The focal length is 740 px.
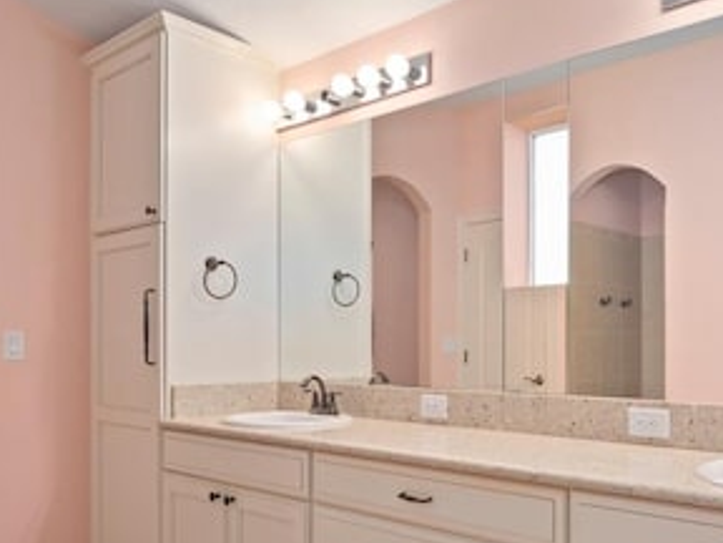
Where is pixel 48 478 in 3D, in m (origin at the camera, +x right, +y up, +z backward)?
(-1.27, -0.87, -3.22)

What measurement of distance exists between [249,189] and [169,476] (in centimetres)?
118

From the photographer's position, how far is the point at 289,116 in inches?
127

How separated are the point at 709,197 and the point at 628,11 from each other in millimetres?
608

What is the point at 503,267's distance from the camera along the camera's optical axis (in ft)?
7.94

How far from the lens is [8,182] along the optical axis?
3.24 metres

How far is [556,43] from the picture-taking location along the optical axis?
7.64ft

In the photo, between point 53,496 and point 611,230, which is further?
point 53,496

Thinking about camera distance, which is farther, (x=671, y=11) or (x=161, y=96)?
(x=161, y=96)

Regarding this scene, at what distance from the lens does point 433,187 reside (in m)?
2.73

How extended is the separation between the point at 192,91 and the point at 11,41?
0.80 metres

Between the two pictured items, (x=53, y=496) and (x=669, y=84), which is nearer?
(x=669, y=84)

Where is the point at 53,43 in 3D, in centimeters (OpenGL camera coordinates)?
(-123, 92, -343)

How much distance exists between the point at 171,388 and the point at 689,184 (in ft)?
6.47

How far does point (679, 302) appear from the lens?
1915 millimetres

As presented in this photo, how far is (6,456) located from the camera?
123 inches

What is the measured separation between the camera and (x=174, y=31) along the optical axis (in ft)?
9.98

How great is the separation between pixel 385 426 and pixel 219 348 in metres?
0.82

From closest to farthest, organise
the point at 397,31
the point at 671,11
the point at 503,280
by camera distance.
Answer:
the point at 671,11 → the point at 503,280 → the point at 397,31

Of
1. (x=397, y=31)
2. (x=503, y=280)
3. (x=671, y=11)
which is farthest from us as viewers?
(x=397, y=31)

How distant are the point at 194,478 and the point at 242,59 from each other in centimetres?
169

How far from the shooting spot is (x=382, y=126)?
2.92 meters

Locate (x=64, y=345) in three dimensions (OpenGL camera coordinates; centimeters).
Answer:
(-122, -33, -332)
